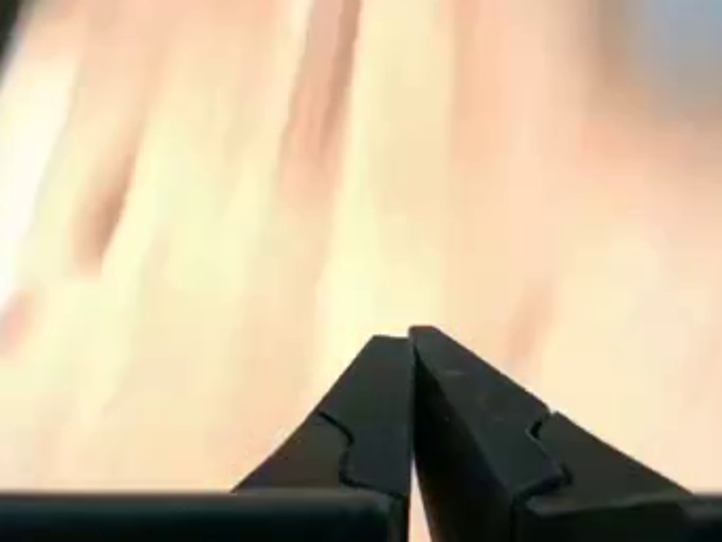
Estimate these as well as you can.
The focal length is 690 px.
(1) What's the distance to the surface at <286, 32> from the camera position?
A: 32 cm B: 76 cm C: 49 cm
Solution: A
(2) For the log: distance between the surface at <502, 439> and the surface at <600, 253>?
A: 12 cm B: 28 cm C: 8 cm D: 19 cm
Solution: D
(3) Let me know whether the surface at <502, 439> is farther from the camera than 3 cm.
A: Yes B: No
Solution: A
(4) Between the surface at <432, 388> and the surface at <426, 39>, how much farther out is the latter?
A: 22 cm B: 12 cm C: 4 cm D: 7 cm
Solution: A
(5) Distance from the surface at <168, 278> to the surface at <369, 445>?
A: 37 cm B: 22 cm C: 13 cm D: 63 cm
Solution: B
